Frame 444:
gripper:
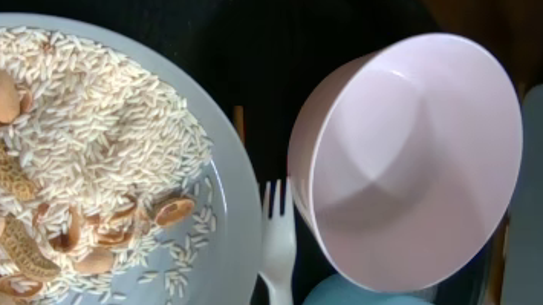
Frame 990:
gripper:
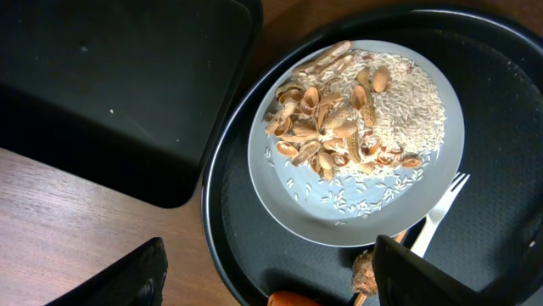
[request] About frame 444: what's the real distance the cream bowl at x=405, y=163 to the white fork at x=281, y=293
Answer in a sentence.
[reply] The direct distance between the cream bowl at x=405, y=163 and the white fork at x=281, y=293 works out to 100mm.
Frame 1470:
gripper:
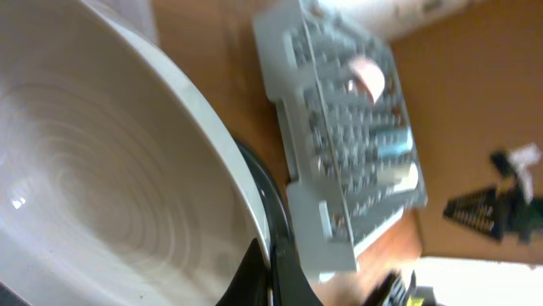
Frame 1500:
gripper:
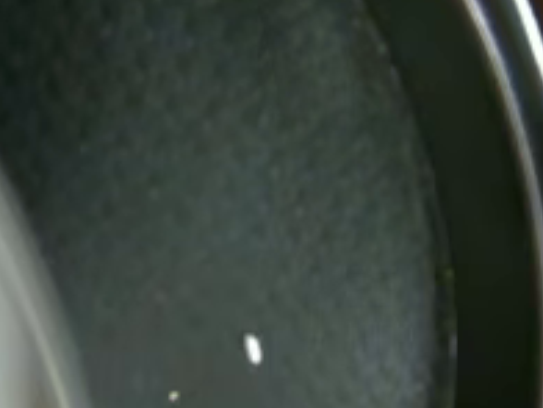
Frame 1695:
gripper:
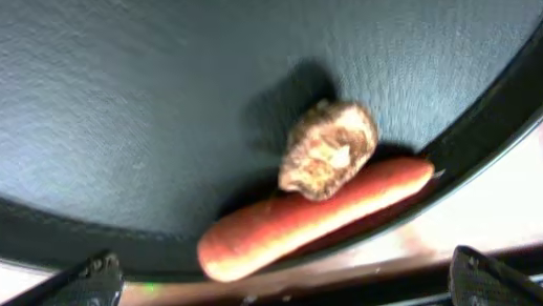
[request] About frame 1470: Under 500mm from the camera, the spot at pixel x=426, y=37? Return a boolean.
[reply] False
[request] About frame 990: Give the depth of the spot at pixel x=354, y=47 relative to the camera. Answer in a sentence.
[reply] In camera coordinates, the spot at pixel x=354, y=47 has a depth of 216mm.
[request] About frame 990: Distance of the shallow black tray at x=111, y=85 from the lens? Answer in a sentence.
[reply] Along the camera's viewing axis, the shallow black tray at x=111, y=85 is 241mm out.
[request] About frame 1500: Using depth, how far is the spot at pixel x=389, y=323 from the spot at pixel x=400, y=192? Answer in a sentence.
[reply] A string stretched from the spot at pixel x=389, y=323 to the spot at pixel x=400, y=192 would measure 27mm.
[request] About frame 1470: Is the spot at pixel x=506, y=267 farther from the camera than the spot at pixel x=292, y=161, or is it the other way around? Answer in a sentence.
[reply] Between the spot at pixel x=506, y=267 and the spot at pixel x=292, y=161, the more distant from the lens is the spot at pixel x=506, y=267.
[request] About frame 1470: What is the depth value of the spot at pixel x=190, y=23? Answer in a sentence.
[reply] The distance from the camera to the spot at pixel x=190, y=23 is 395mm.
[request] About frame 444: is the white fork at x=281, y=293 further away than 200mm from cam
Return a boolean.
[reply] True
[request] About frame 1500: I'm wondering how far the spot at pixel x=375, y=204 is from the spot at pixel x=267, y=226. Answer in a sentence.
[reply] The spot at pixel x=267, y=226 and the spot at pixel x=375, y=204 are 20mm apart.
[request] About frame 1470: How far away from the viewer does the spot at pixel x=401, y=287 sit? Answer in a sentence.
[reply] The camera depth at the spot at pixel x=401, y=287 is 714mm.
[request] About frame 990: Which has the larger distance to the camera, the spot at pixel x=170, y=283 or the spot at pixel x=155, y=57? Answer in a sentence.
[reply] Measured from the camera, the farther of the spot at pixel x=170, y=283 and the spot at pixel x=155, y=57 is the spot at pixel x=170, y=283.
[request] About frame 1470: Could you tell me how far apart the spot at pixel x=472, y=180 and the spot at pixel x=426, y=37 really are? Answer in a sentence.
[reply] The spot at pixel x=472, y=180 and the spot at pixel x=426, y=37 sit about 514mm from each other.
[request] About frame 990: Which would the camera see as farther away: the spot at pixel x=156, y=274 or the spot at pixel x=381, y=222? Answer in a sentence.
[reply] Ranking the spot at pixel x=156, y=274 and the spot at pixel x=381, y=222 by depth, the farther comes out as the spot at pixel x=381, y=222.
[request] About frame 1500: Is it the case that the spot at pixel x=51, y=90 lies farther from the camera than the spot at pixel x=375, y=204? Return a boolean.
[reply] False
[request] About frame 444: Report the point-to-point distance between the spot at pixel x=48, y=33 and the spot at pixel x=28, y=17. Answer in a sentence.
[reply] The Euclidean distance from the spot at pixel x=48, y=33 to the spot at pixel x=28, y=17 measures 8mm.
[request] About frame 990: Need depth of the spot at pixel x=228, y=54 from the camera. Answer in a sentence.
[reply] From the lens, the spot at pixel x=228, y=54 is about 235mm away.
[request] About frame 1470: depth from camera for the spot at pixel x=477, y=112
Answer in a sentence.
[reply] Measured from the camera, the spot at pixel x=477, y=112 is 889mm away.
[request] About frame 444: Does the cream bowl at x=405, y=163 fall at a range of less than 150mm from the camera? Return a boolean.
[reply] False
